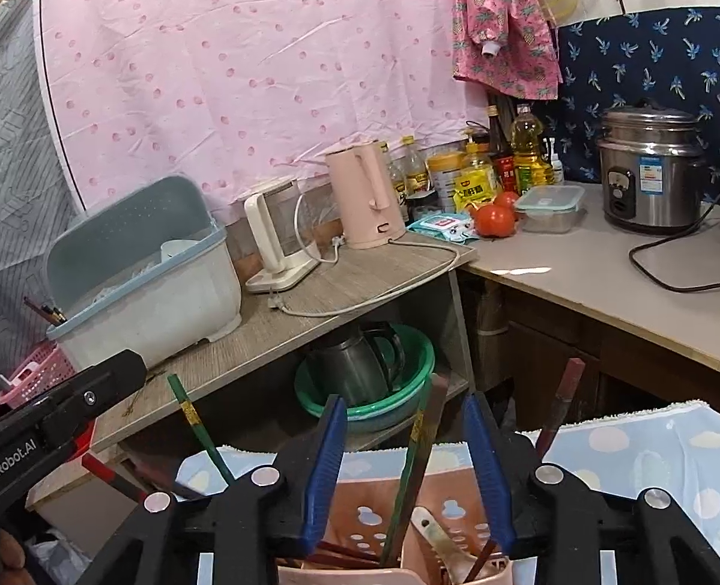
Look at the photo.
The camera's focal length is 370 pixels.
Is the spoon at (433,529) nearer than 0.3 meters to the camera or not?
Yes.
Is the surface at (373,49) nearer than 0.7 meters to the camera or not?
No.
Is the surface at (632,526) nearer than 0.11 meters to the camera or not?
Yes.
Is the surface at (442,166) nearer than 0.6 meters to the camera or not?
No.
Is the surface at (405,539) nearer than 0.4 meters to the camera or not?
Yes.
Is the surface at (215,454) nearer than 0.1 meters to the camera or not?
No.
